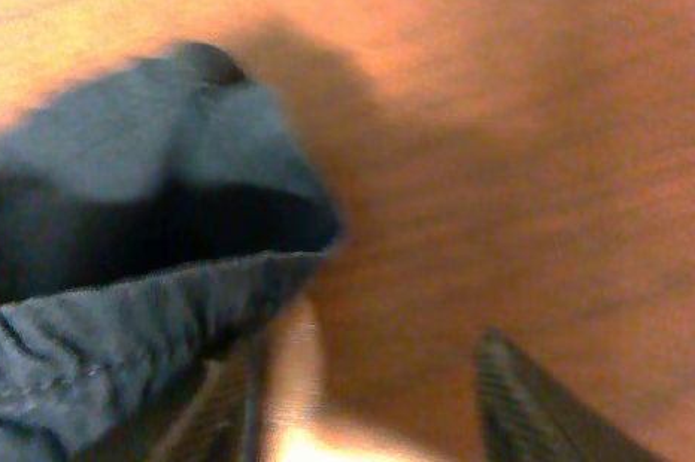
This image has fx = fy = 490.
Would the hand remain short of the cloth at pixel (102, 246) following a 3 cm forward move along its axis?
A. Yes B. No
A. Yes
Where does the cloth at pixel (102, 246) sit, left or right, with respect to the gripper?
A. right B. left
B. left
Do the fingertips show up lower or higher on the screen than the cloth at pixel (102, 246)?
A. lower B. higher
A. lower
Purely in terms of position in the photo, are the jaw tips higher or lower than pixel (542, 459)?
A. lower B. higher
B. higher
